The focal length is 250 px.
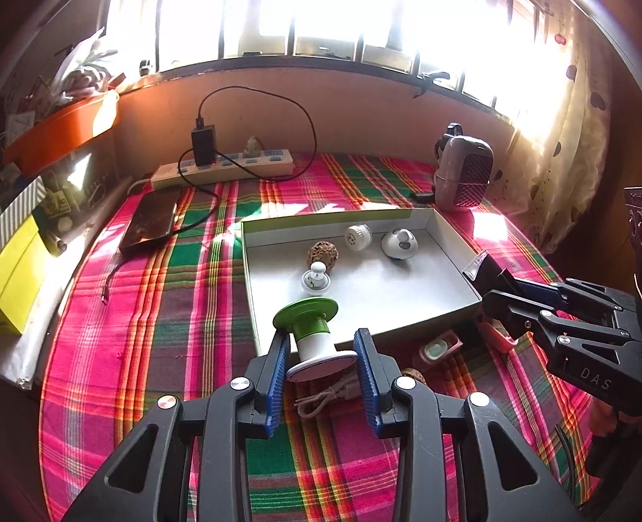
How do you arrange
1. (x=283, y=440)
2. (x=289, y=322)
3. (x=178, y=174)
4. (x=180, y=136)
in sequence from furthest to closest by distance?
1. (x=180, y=136)
2. (x=178, y=174)
3. (x=283, y=440)
4. (x=289, y=322)

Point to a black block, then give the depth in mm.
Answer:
(487,272), 141 mm

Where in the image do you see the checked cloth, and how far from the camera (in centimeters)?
[160, 304], 20.0 centimeters

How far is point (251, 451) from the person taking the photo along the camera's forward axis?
0.424 feet

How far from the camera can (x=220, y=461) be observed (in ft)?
0.145

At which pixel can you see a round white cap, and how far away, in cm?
(358,237), 25.5 cm

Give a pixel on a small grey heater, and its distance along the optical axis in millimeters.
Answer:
[463,168], 308 millimeters

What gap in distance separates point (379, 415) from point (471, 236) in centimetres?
35.5

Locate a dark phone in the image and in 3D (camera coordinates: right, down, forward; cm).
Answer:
(150, 220), at (-22.8, -7.0, 26.9)

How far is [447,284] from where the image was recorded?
0.252m

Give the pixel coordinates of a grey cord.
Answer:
[332, 393]

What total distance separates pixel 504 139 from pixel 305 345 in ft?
2.729

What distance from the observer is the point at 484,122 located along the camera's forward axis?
1.576 feet

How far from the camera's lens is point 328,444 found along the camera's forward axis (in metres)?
0.138

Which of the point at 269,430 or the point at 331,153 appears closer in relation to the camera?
the point at 269,430

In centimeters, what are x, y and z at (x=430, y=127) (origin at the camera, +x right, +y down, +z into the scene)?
(26.9, -35.5, 48.8)

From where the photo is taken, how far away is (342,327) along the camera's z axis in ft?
0.669

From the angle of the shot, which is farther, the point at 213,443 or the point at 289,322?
the point at 289,322

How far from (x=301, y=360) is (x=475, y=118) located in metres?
0.721

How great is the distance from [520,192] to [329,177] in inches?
25.09

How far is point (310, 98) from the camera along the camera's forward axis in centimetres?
41.5

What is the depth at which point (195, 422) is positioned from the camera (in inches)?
2.42

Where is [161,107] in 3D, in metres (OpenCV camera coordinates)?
(-0.327, -0.339, 0.340)
